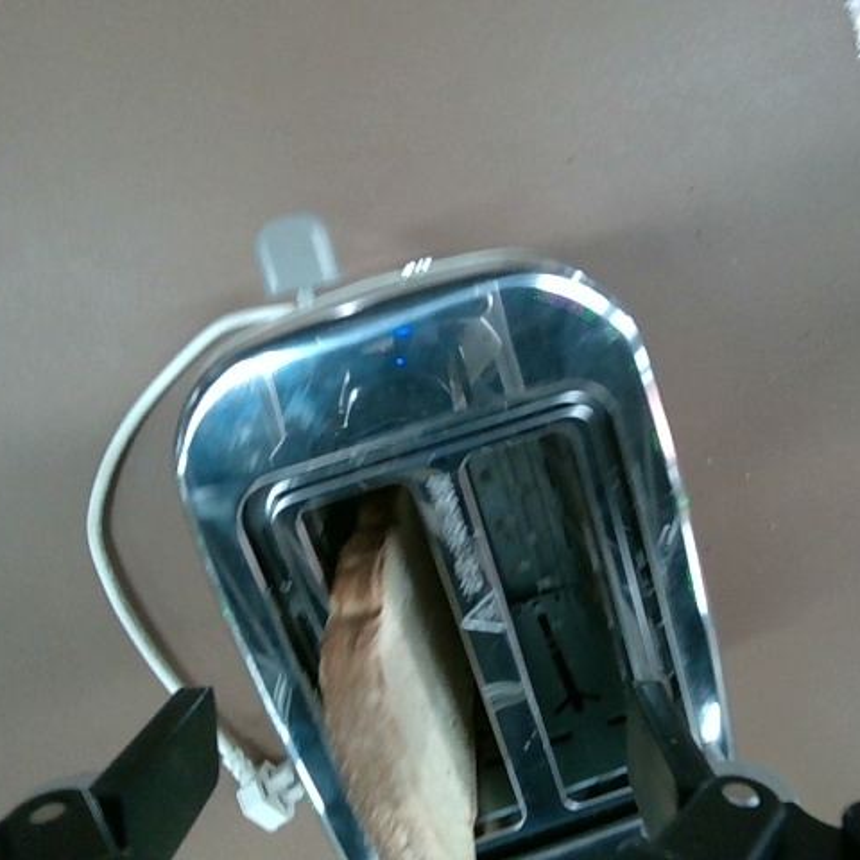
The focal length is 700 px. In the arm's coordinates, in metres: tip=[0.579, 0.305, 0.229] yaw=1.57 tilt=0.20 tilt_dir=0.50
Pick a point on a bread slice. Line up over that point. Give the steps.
Bread slice: at (398, 688)
Spot straight below the gripper: (416, 543)
Offset right in the image ≈ -0.007 m
Offset up in the image ≈ -0.017 m
Image right, in the arm's axes = (cos(yaw), sin(yaw)) = (cos(1.57), sin(1.57)) = (0.001, 1.000)
Image up, in the arm's axes = (-sin(yaw), cos(yaw)) = (-1.000, 0.001)
Move = offset right × image right + offset up × image up = -0.007 × (0.001, 1.000) + (-0.017) × (-1.000, 0.001) = (0.017, -0.007) m
Target = tip + move = (0.579, 0.305) + (0.017, -0.007) = (0.596, 0.298) m
Length of the move = √(0.017² + (-0.007)²) = 0.018 m
Lined up before the move (within 0.02 m)? 0.018 < 0.02, so yes
